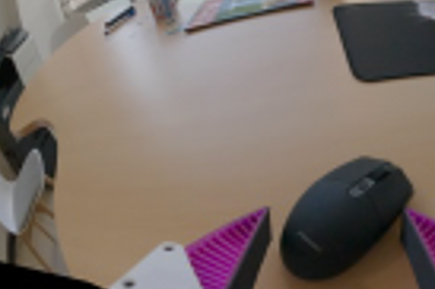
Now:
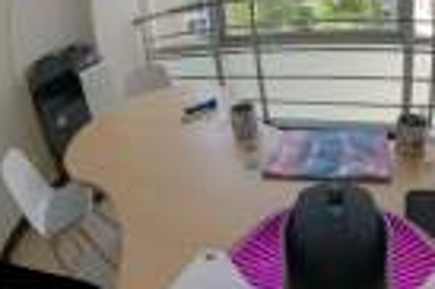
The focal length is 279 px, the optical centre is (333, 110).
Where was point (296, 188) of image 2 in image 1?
[221, 30]
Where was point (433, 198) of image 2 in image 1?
[361, 8]
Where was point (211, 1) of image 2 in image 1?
out of view
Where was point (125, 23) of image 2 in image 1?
out of view
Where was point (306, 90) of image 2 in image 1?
out of view
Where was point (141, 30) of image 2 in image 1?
out of view
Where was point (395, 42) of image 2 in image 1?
out of view
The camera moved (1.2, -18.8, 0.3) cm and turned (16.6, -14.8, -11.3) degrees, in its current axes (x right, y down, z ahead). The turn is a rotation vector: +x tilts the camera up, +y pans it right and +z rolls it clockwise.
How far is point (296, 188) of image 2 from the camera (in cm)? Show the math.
In image 1: (221, 30)
Lens distortion: too large to triangulate
Estimated depth: about 54.8 cm
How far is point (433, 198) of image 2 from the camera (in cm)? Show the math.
In image 1: (361, 8)
Lens distortion: too large to triangulate
Estimated depth: about 49.1 cm
